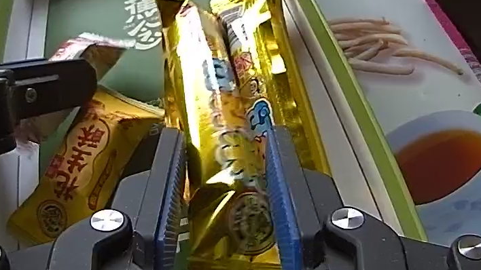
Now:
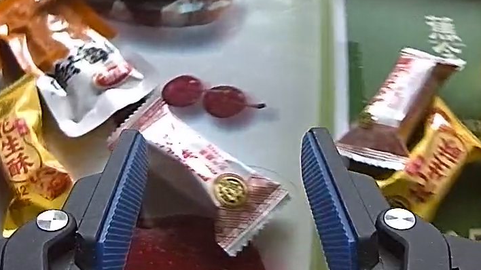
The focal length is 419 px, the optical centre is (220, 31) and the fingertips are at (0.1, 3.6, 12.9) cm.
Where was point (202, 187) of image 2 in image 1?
out of view
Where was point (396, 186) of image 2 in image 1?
[42, 192]
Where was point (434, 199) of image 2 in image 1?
[82, 190]
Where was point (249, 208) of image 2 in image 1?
out of view
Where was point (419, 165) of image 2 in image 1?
[57, 164]
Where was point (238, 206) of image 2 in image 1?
out of view
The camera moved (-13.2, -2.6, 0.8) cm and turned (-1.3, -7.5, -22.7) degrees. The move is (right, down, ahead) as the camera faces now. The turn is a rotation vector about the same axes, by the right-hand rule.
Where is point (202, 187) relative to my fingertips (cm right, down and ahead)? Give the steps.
In image 1: out of view, so can't triangulate
Depth by eye ≈ 14.7 cm
Right of the camera ≈ -0.7 cm
Down from the camera ≈ 5.8 cm
Offset = (right, down, depth) − fingertips = (-0.7, 5.8, 14.7) − (0.1, 3.6, 12.9) = (-0.8, 2.2, 1.8) cm
Between the fingers? no
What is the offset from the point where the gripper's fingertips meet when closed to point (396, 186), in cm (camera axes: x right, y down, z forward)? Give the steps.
In image 1: (42, 192)
Lens distortion: too large to triangulate
Depth by eye ≈ 14.0 cm
Right of the camera ≈ 6.6 cm
Down from the camera ≈ 5.8 cm
Offset = (right, down, depth) − fingertips = (6.6, 5.8, 14.0) − (0.1, 3.6, 12.9) = (6.5, 2.2, 1.1) cm
Between the fingers? no
